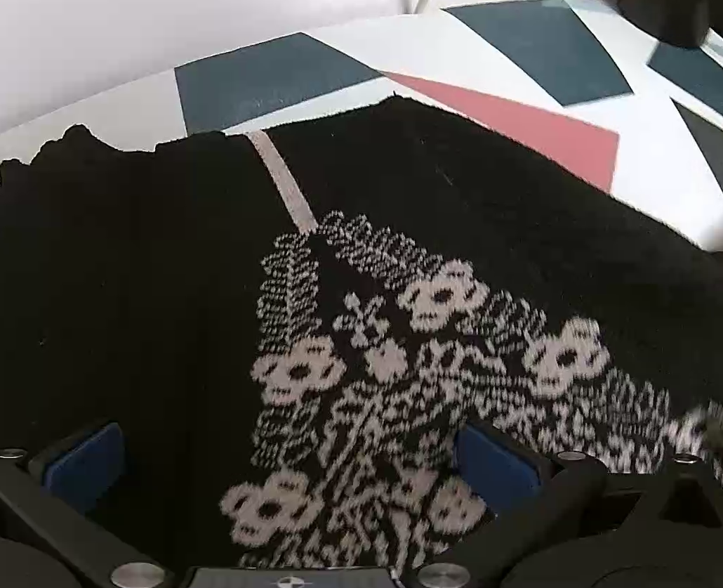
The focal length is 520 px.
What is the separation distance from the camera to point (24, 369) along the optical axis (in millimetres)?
142

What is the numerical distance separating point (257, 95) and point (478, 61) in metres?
0.116

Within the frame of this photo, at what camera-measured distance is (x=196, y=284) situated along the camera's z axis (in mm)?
163

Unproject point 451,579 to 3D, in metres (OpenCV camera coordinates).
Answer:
(0.013, 0.037, 0.061)

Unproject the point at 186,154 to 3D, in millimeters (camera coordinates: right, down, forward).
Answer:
(-69, -57, 198)

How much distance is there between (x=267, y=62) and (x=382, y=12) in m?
0.075

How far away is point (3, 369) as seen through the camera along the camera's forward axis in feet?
0.466

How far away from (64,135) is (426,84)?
17.7 centimetres

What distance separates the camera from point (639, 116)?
0.777 feet

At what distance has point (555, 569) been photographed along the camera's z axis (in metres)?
0.060

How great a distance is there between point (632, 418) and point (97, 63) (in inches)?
10.63

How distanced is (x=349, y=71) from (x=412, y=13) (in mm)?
71

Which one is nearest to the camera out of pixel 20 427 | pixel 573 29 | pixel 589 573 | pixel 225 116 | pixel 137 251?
pixel 589 573

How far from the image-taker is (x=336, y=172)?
19.5 centimetres

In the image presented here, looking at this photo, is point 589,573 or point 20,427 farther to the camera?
point 20,427

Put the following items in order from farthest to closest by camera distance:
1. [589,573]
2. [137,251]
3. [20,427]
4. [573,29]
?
[573,29] > [137,251] > [20,427] > [589,573]

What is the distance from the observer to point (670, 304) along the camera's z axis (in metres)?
0.150

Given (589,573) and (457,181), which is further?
(457,181)

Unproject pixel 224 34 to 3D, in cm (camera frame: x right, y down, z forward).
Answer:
(-6.7, -13.4, 23.8)

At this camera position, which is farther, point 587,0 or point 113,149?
point 587,0

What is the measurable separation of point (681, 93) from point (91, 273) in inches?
12.77

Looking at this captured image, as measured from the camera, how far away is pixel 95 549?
6.1cm

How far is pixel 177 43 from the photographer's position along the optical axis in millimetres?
231
